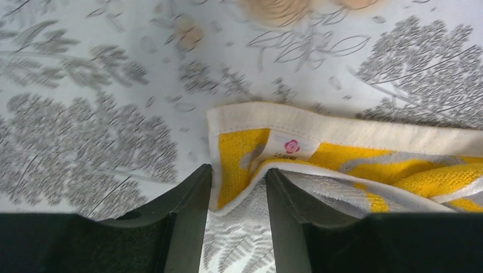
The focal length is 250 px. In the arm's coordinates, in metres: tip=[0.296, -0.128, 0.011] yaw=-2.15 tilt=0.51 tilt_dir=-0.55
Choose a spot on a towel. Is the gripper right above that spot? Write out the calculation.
Towel: pixel (373, 166)
Going straight down, the gripper lands at: (238, 170)
Offset right in the picture ≈ 0.082 m
Offset up in the picture ≈ 0.004 m
Picture right, in the arm's axes = (cos(yaw), sin(yaw)) = (cos(-2.15), sin(-2.15)) = (-0.547, -0.837)
Picture up, in the arm's axes = (-sin(yaw), cos(yaw)) = (0.837, -0.547)
Move = offset right * picture right + offset up * picture up = 0.082 * (-0.547, -0.837) + 0.004 * (0.837, -0.547) = (-0.042, -0.071) m
New position = tip + move = (0.296, -0.128) + (-0.042, -0.071) = (0.254, -0.199) m
Length of the move = sqrt((-0.042)^2 + (-0.071)^2) = 0.082 m
Lined up (within 0.02 m)? 0.082 >= 0.02, so no
